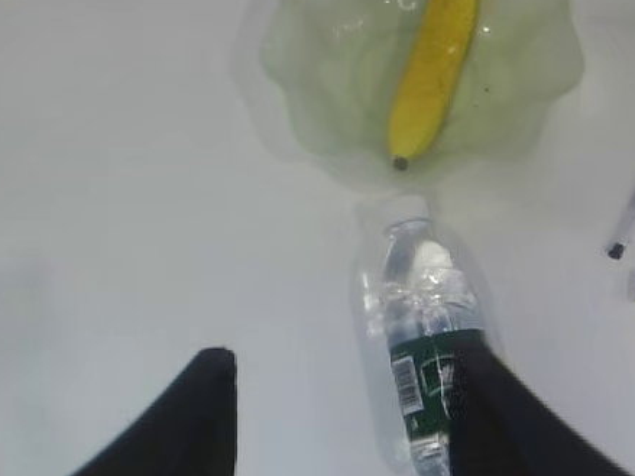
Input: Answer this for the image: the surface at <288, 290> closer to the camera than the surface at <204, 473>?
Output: no
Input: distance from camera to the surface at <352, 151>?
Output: ~51.8 centimetres
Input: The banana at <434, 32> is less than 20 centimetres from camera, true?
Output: no
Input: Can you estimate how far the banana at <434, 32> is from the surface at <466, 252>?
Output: ~15.9 centimetres
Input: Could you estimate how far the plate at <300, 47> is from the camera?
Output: ~51.8 centimetres
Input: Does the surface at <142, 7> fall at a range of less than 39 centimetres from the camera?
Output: no
